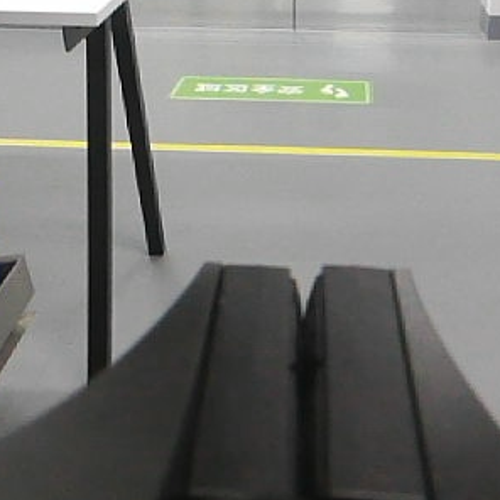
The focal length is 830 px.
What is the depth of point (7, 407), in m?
1.461
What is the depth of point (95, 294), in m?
1.445
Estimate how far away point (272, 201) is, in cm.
222.3
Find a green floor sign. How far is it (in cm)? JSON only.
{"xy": [244, 88], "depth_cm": 312.1}
